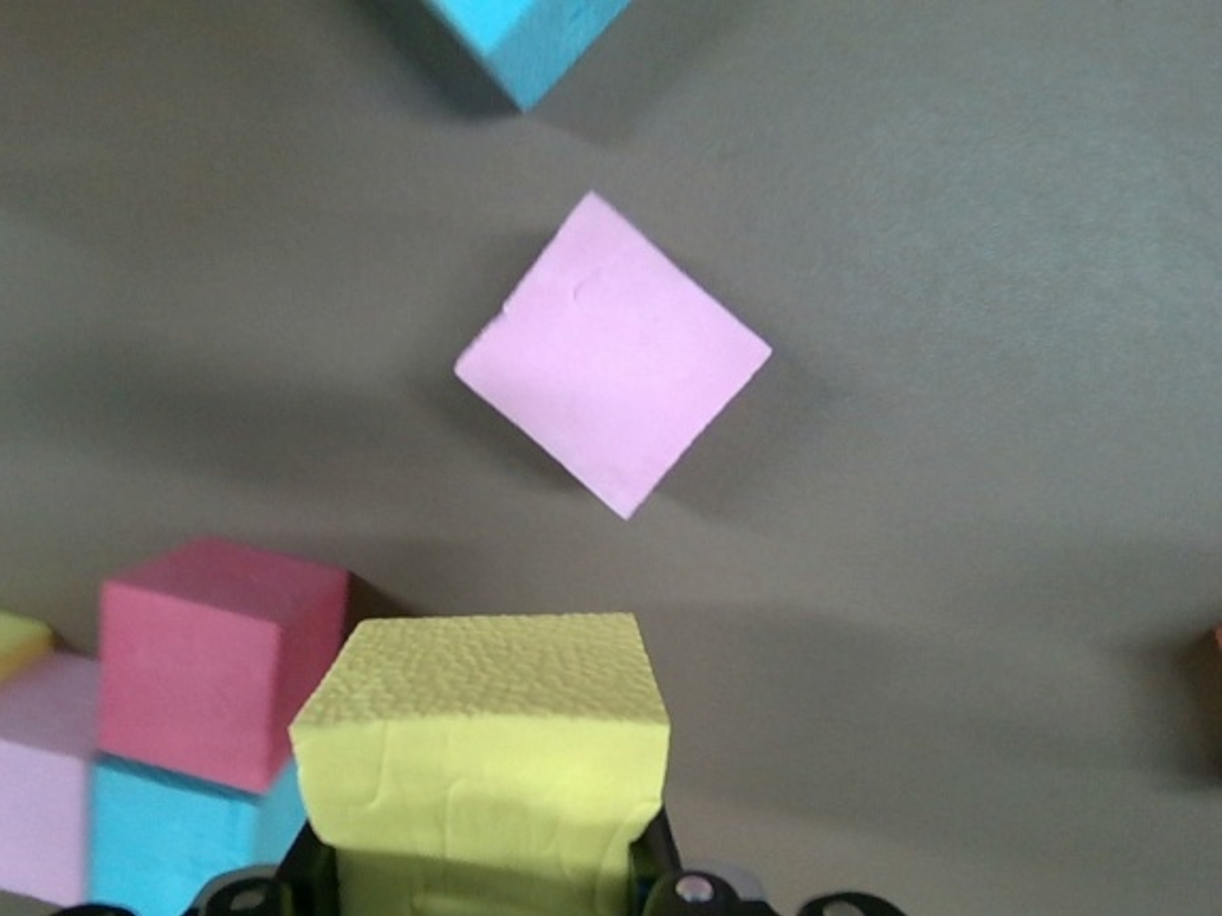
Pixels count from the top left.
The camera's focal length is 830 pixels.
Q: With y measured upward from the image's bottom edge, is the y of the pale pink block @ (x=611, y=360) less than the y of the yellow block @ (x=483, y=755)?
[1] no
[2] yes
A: 1
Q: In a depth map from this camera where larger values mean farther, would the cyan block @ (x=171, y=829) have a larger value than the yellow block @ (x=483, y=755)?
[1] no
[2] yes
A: 2
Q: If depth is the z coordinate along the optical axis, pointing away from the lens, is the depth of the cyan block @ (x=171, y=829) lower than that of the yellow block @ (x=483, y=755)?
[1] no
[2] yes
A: 1
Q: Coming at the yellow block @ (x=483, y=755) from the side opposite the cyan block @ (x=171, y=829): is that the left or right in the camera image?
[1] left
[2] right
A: 2
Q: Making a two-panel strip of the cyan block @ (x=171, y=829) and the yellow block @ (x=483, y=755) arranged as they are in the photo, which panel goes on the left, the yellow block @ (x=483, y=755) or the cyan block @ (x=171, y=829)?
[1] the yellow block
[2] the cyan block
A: 2
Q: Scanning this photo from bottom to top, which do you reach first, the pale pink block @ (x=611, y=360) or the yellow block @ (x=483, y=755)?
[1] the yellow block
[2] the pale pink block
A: 1
